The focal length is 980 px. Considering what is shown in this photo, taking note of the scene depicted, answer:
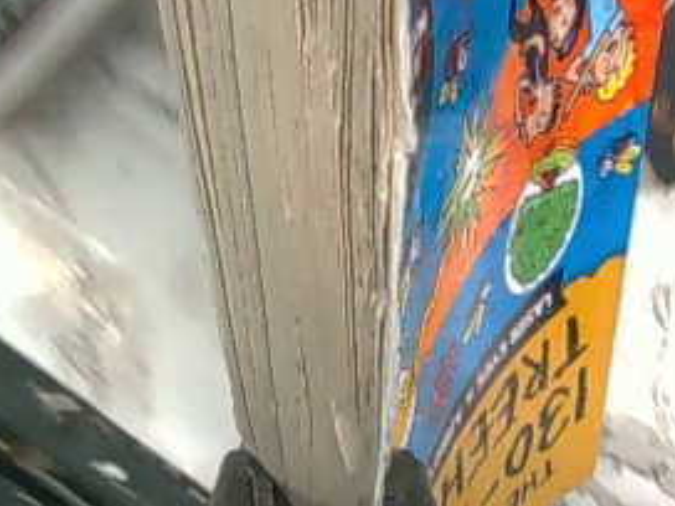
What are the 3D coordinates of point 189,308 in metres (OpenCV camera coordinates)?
(-0.041, 0.016, 0.274)

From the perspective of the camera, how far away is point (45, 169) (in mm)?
271

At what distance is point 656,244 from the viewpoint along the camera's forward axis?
0.27 metres

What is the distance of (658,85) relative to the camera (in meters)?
0.26

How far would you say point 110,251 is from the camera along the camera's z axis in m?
0.27

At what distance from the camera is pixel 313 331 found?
4.44 inches

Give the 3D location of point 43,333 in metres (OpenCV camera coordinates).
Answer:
(-0.082, 0.023, 0.274)

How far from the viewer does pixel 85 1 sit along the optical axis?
0.24m

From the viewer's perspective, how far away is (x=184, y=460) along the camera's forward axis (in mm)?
277

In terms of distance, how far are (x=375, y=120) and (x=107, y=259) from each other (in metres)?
0.19

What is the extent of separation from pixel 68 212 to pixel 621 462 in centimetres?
17.3

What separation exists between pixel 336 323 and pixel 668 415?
196mm

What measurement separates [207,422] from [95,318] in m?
0.04

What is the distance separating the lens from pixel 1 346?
274 millimetres

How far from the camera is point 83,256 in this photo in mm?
272

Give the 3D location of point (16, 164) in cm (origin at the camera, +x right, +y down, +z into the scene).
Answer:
(-8.6, -2.3, 27.0)
